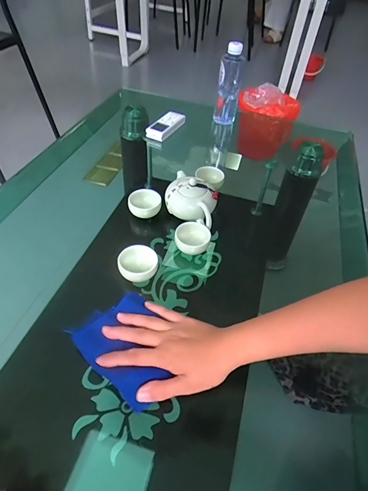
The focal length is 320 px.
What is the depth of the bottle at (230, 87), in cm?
82.1
